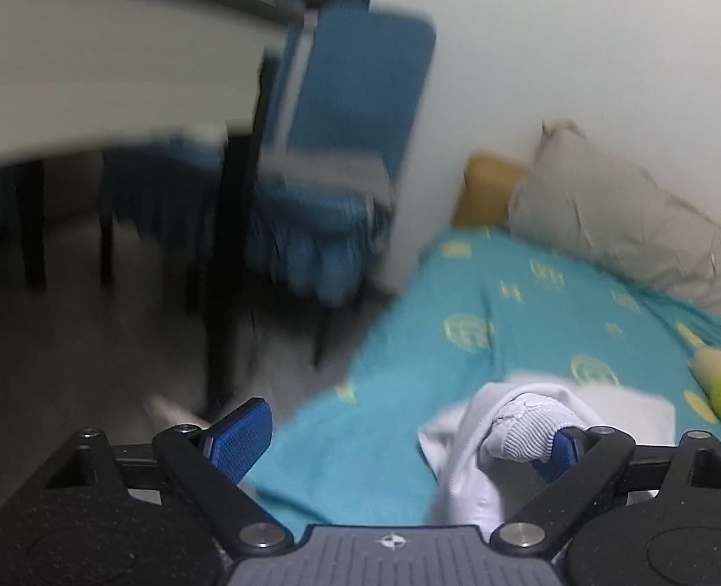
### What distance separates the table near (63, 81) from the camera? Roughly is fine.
31 cm

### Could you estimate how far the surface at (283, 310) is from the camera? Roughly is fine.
130 cm

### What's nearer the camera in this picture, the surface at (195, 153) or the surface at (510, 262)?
the surface at (510, 262)

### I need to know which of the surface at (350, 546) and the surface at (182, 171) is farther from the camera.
the surface at (182, 171)

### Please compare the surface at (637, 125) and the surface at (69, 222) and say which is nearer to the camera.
the surface at (637, 125)

